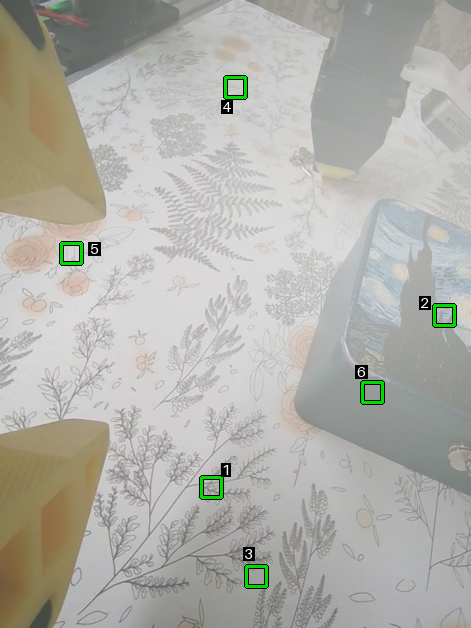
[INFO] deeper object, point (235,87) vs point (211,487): point (235,87)
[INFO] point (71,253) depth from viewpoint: 255 millimeters
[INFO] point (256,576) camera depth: 178 millimeters
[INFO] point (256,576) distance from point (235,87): 444 millimeters
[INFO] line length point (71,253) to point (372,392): 205 millimeters
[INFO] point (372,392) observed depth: 171 millimeters
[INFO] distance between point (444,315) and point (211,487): 146 millimeters
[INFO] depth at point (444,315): 190 millimeters
